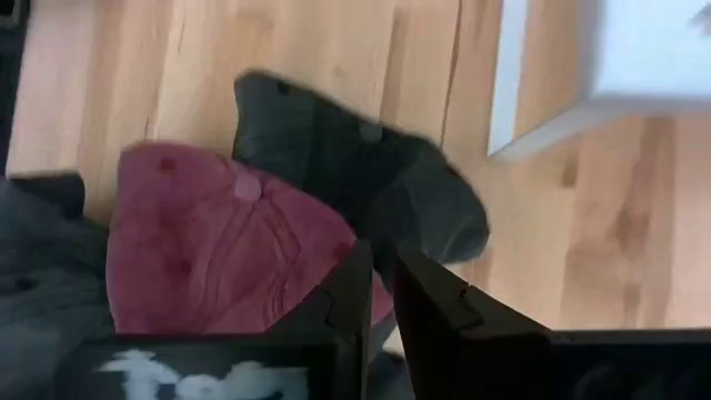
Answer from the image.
Which of the spot at pixel [98, 35] or the dark grey hat located at [333, 145] is the shorter distance from the camera?
the dark grey hat located at [333, 145]

Which of the spot at pixel [673, 322] or the spot at pixel [139, 138] is the shorter distance from the camera?
the spot at pixel [673, 322]

Which of the spot at pixel [214, 70] or the spot at pixel [318, 185] is the shorter distance from the camera?
the spot at pixel [318, 185]

